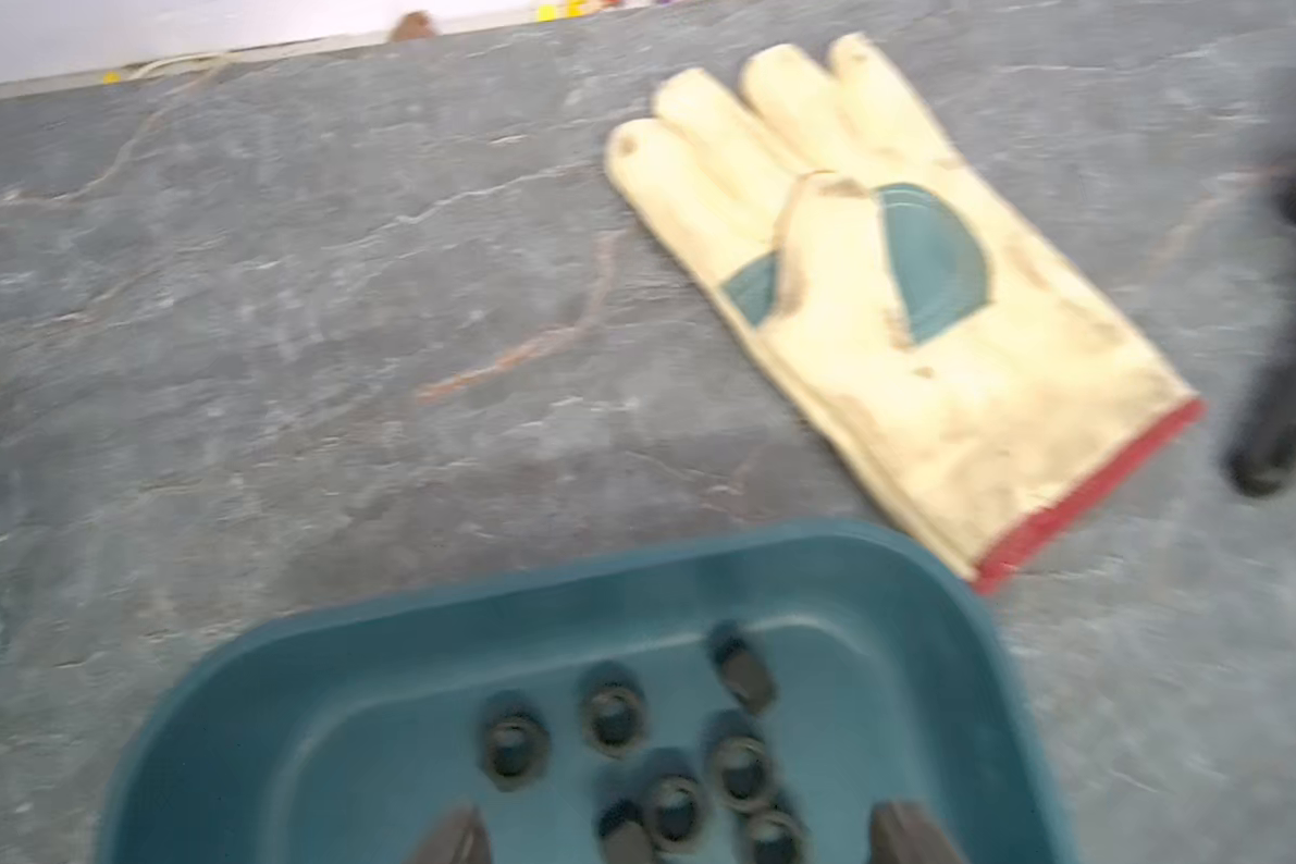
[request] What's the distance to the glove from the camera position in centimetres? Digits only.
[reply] 29.3
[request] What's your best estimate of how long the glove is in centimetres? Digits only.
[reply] 23.8
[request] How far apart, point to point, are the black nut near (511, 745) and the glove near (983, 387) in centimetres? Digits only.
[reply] 21.8
